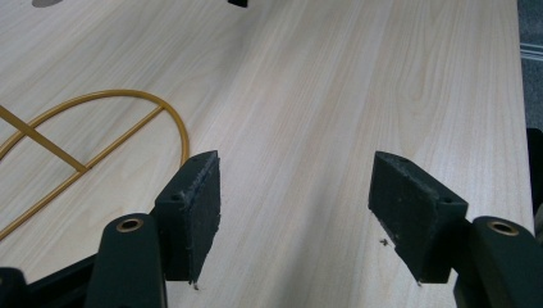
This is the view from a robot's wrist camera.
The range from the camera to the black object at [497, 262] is 0.068 m.
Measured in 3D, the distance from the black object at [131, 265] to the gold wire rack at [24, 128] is 0.146 m.
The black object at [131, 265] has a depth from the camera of 0.068 m.
